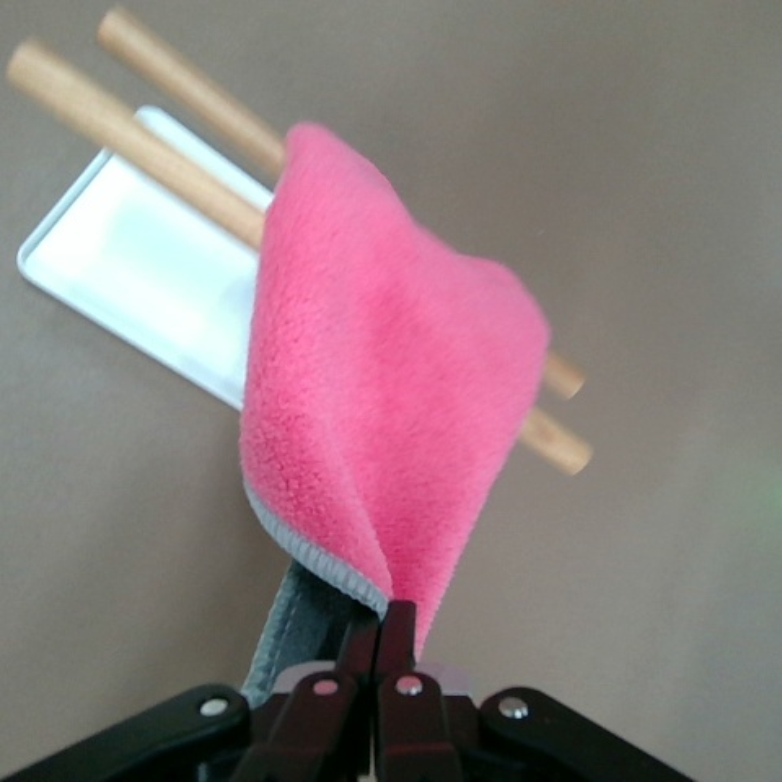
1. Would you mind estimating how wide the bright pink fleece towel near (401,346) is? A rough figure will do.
9 cm.
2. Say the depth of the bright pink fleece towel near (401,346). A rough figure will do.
20 cm.
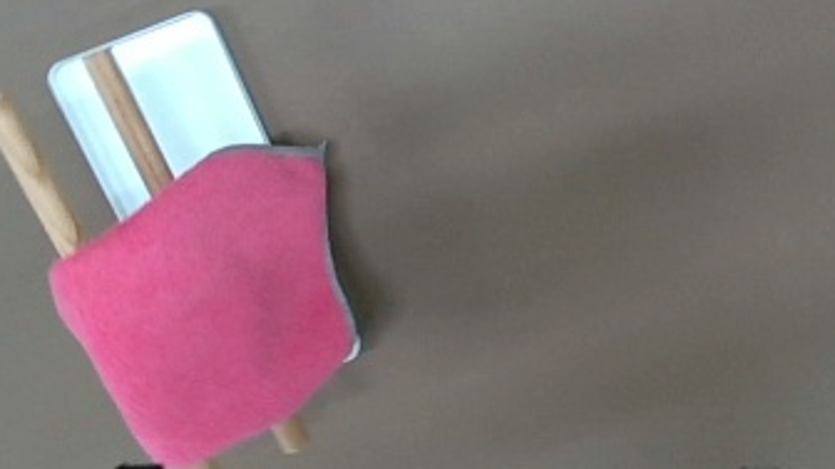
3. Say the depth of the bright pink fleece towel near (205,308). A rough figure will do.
49 cm.
